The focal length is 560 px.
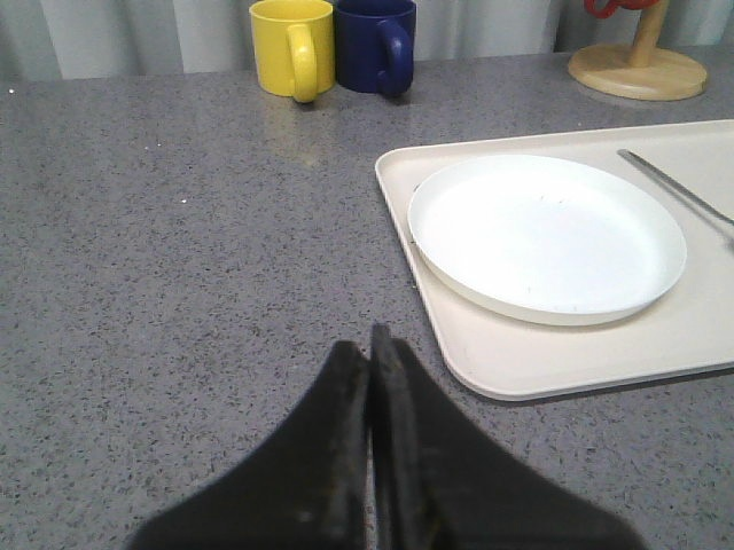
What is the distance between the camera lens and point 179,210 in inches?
17.25

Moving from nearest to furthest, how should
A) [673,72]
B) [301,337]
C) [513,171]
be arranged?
[301,337]
[513,171]
[673,72]

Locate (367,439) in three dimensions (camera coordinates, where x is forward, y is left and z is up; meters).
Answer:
(0.103, 0.000, -0.035)

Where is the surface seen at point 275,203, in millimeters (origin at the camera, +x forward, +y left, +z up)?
(446, 73, 37)

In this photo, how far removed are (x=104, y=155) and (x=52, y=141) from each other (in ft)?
0.207

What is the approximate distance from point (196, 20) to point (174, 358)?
450 millimetres

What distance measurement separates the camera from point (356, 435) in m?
0.088

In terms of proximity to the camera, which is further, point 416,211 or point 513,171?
point 513,171

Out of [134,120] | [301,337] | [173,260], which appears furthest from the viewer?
[134,120]

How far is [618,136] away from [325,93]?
30.1 centimetres

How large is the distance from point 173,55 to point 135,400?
19.07 inches

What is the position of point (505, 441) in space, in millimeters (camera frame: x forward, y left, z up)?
(279, -68, -95)

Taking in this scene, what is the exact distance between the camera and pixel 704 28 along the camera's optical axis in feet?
2.382

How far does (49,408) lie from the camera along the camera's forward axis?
11.60 inches

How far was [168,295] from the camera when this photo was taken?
36.2 cm

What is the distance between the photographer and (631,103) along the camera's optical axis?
0.595 m

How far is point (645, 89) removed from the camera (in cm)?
59.6

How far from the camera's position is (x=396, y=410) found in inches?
3.52

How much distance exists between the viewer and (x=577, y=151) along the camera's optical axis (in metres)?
0.509

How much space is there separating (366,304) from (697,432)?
0.190 metres

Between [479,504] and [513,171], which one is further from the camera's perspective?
[513,171]

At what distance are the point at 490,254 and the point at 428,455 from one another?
32.5 centimetres
